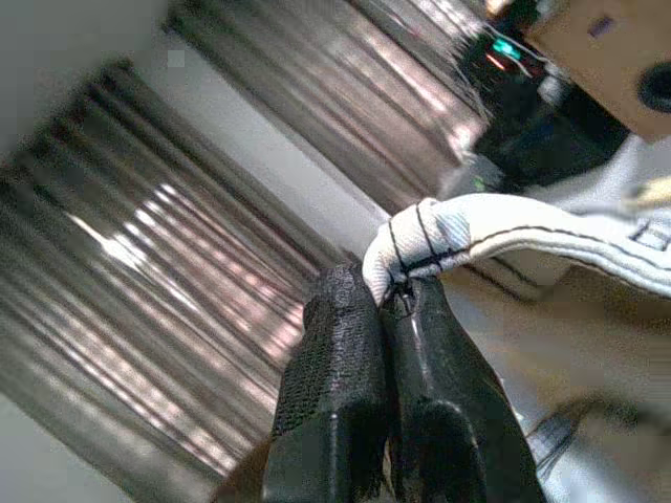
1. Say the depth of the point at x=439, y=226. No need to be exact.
Estimated at 9 centimetres.
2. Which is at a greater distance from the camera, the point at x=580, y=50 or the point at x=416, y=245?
Farther: the point at x=580, y=50
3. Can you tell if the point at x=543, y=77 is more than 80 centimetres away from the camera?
Yep
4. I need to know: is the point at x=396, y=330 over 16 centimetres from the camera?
Nope
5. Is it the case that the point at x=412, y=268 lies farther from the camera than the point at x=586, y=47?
Nope
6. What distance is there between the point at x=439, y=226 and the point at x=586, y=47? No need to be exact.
Straight line: 91 centimetres.
